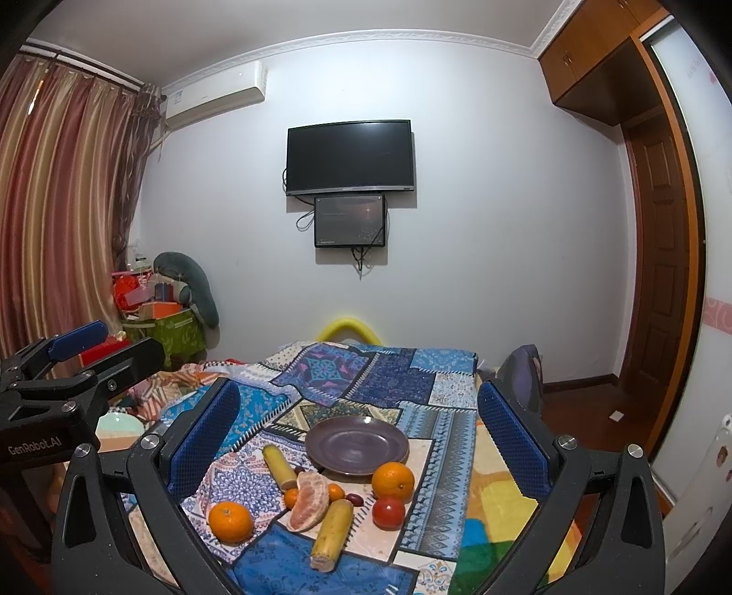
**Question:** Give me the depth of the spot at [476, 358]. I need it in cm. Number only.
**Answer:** 81.5

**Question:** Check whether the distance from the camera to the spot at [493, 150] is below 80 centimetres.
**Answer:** No.

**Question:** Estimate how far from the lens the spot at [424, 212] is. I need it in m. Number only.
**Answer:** 1.484

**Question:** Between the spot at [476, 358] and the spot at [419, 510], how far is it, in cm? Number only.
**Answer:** 57.4

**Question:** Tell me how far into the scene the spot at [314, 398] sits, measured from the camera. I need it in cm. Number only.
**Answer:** 67.6

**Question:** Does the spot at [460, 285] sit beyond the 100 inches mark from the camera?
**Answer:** No.

